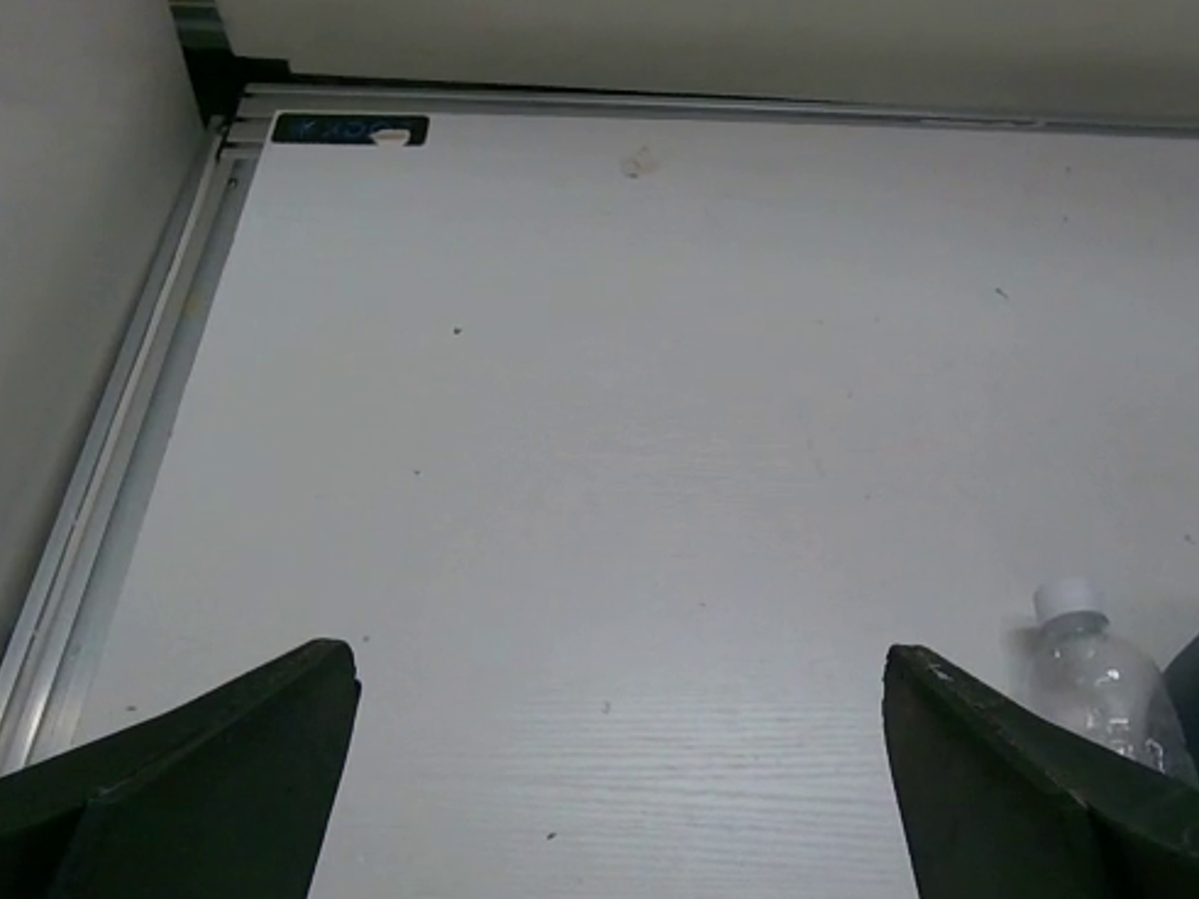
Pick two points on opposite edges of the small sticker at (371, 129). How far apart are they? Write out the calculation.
Physical span ≈ 10.9 cm
Opposite edges: (274, 128), (426, 131)
Span in the image = √((426 − 274)² + (131 − 128)²) = 152 px
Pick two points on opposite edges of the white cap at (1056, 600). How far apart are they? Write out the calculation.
Physical span ≈ 3.0 cm
Opposite edges: (1034, 605), (1098, 591)
Span in the image = √((1098 − 1034)² + (605 − 591)²) = 66 px
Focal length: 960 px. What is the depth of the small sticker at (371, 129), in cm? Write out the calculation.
Depth = focal length × physical span ÷ span in the image = 960 × 10.9 ÷ 152 = 68.8 cm
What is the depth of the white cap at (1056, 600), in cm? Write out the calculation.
Depth = focal length × physical span ÷ span in the image = 960 × 3.0 ÷ 66 = 43.6 cm
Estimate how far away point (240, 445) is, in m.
0.543
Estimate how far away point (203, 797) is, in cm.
10.3
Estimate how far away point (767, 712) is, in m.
0.473
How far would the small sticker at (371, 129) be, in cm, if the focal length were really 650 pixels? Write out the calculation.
Depth = focal length × physical span ÷ span in the image = 650 × 10.9 ÷ 152 = 46.6 cm
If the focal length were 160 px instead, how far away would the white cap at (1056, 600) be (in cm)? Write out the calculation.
Depth = focal length × physical span ÷ span in the image = 160 × 3.0 ÷ 66 = 7.3 cm
